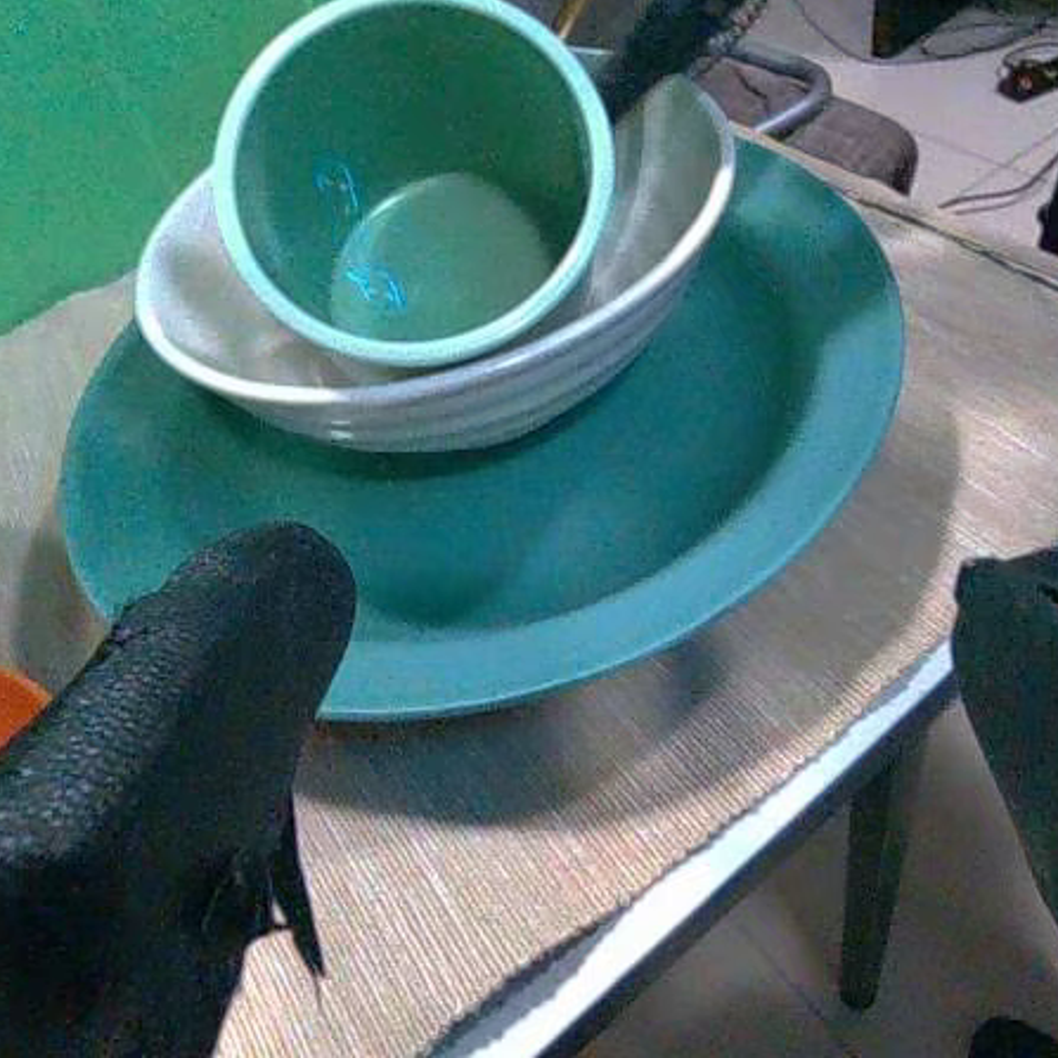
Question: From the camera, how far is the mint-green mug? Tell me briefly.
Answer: 0.243 meters from the camera.

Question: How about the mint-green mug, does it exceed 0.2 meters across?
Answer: no

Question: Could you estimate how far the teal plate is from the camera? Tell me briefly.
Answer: Depth: 0.240 meters.

